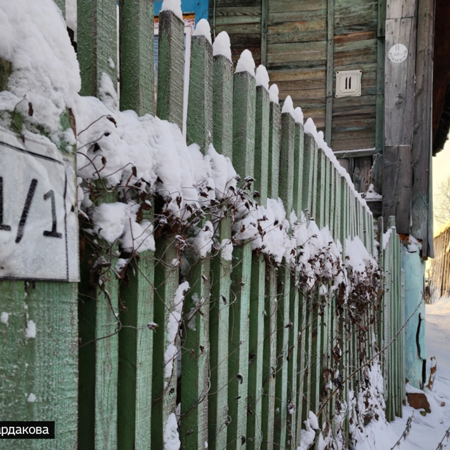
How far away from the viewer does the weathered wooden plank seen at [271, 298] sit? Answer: Approximately 145.9 cm.
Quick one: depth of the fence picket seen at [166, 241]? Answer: 118.4 cm from the camera.
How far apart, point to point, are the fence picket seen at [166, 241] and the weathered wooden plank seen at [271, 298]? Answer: ~38.3 cm
